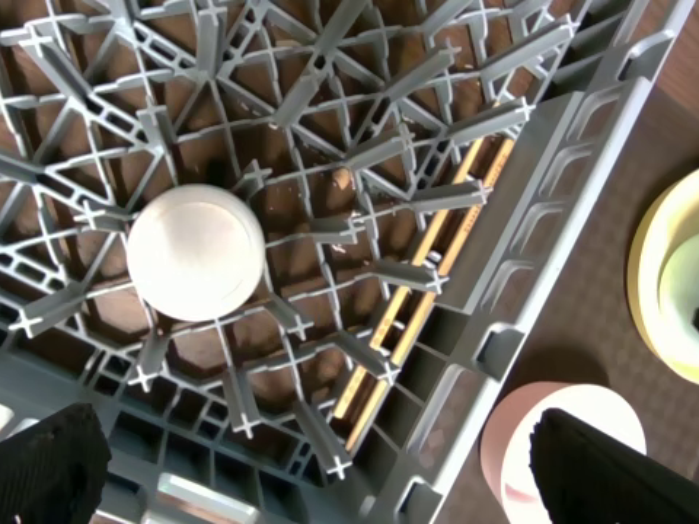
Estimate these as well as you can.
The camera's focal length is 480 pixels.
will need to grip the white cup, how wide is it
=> 6cm.
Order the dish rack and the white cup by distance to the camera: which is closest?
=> The white cup.
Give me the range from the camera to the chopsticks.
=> 33cm.
